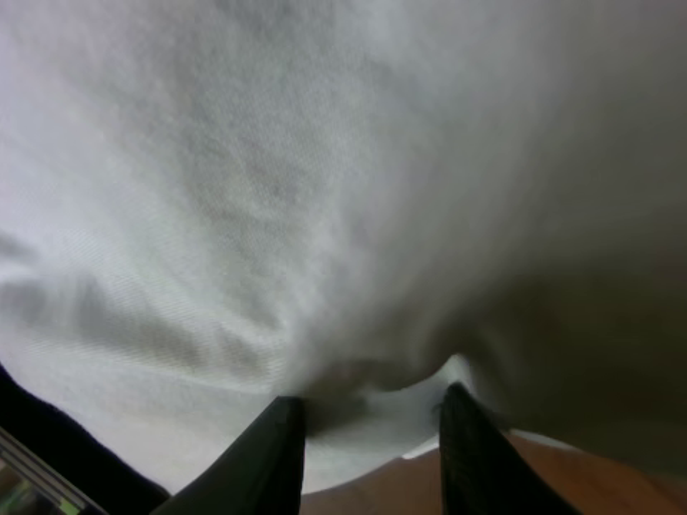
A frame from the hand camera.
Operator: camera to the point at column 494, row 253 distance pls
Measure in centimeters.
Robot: 8.7 cm
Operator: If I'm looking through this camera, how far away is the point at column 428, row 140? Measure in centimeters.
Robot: 8.3 cm
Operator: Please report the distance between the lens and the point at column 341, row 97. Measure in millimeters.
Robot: 87 mm
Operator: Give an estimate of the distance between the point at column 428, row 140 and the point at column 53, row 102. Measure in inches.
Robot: 4.0 in
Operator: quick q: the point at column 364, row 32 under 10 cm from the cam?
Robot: yes
